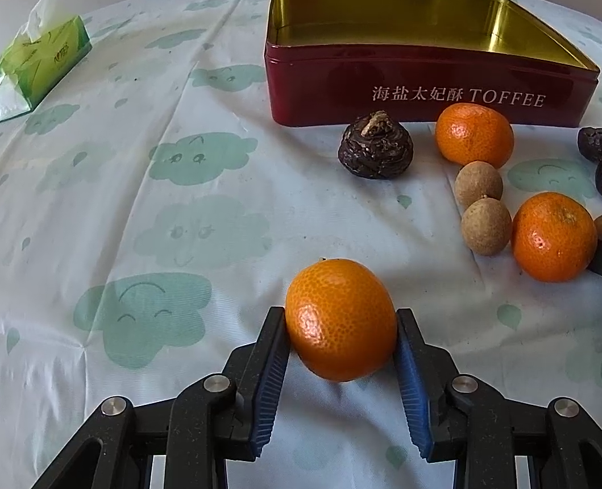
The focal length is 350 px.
Roughly how far is the red toffee tin @ x=428, y=92 from the tablecloth @ x=53, y=240 in the actual scene? (in m)
They're about 0.233 meters apart.

what depth is the surface at x=520, y=413 at
(in m)
Somewhere near 0.065 meters.

What's the camera depth reading for the red toffee tin @ x=428, y=92? (in m)
Close to 0.179 meters.

The tablecloth @ x=53, y=240 is how far from the camera? (in m)
Depth: 0.165 meters.

What's the range from the camera to the surface at x=336, y=430? (in m)
Close to 0.107 meters.

